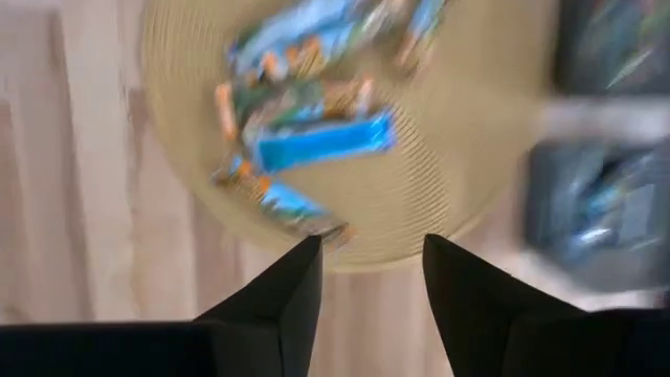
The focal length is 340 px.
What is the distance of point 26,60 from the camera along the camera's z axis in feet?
0.87

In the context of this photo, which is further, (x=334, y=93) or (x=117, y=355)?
(x=334, y=93)

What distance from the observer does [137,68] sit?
280mm

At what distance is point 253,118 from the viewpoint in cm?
29.0

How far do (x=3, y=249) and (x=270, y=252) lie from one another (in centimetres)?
22.0

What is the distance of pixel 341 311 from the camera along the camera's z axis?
1.132 feet

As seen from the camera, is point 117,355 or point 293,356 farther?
point 293,356

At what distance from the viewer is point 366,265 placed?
1.123 ft

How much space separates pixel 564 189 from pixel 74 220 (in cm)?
42.6

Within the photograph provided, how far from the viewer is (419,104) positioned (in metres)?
0.33

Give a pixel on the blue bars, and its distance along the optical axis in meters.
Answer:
(319,141), 0.298 meters

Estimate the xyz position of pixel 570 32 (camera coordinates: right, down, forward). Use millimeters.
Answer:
(219, -149, 319)

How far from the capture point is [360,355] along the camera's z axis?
1.171ft

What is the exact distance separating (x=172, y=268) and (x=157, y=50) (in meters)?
0.19

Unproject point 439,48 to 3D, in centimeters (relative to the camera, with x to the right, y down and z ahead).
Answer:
(9.6, -13.4, 32.2)

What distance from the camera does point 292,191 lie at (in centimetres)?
31.7

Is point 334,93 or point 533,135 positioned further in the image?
point 533,135

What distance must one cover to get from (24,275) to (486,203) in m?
0.43
